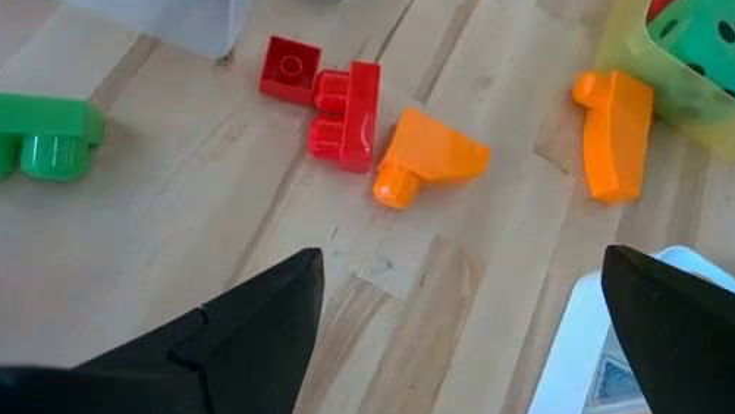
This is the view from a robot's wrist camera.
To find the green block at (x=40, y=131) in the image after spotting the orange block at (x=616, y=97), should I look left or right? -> left
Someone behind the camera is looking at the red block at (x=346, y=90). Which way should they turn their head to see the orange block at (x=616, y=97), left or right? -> right
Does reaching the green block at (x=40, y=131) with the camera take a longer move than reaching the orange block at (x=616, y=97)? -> no
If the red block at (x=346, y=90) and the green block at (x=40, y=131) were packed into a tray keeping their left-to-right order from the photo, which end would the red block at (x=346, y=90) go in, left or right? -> right
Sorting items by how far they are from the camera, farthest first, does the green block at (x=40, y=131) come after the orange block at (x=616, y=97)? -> yes
